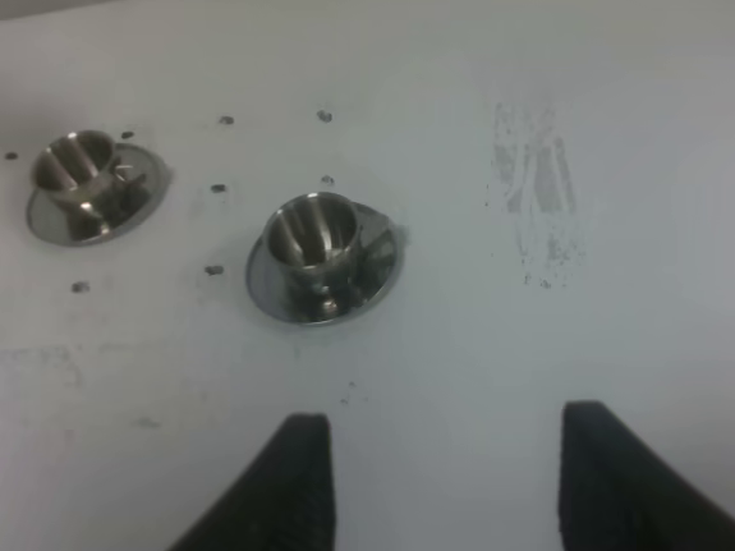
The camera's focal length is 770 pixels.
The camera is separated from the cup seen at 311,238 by 0.460 m.
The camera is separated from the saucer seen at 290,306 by 0.448 m.
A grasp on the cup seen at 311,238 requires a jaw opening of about 0.055 m.
